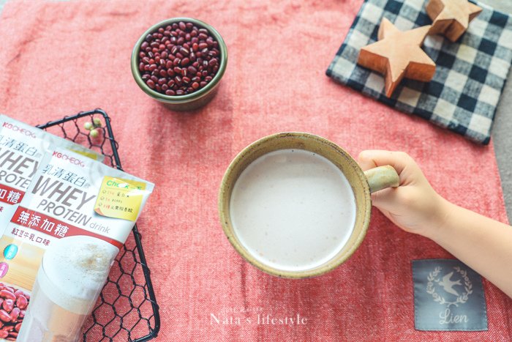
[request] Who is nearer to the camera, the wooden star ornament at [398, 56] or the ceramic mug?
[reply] the ceramic mug
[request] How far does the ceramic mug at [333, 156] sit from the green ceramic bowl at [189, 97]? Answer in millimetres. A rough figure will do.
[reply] roughly 125 millimetres
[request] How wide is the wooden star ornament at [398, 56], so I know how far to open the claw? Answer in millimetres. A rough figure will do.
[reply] roughly 60 millimetres
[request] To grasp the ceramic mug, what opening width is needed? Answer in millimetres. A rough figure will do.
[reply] roughly 96 millimetres
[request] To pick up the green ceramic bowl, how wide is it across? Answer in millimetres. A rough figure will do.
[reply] roughly 73 millimetres
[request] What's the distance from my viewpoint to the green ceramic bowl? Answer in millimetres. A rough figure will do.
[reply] roughly 484 millimetres
